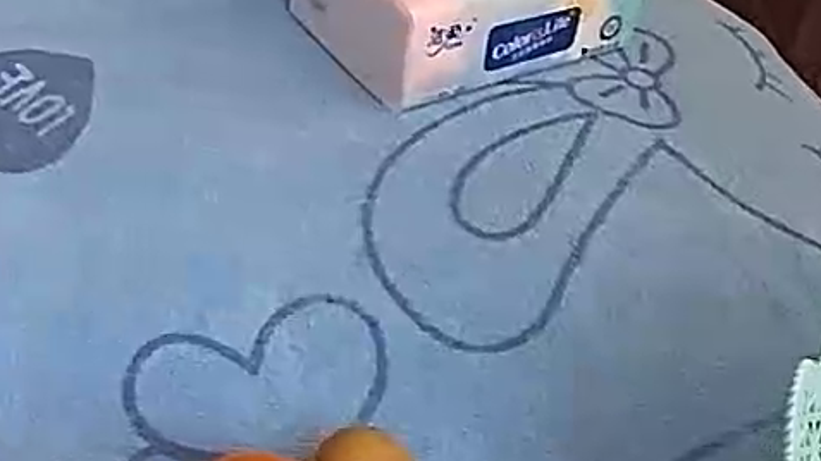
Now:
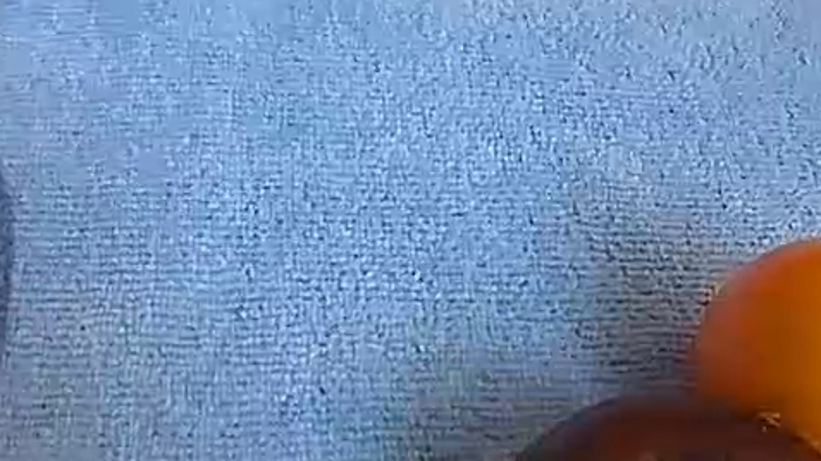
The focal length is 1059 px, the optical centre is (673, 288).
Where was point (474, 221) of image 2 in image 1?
out of view
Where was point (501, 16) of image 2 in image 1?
out of view
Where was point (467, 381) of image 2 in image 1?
out of view
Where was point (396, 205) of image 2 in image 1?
out of view
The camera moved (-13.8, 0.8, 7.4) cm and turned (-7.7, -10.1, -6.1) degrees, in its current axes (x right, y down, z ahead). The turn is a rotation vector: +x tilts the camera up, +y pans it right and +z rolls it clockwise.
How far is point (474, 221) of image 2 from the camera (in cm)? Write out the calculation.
Match in image 1: out of view, so can't triangulate
Depth by eye ≈ 17.0 cm
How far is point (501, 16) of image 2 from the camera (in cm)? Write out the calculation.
Match in image 1: out of view, so can't triangulate
Depth by eye ≈ 20.4 cm
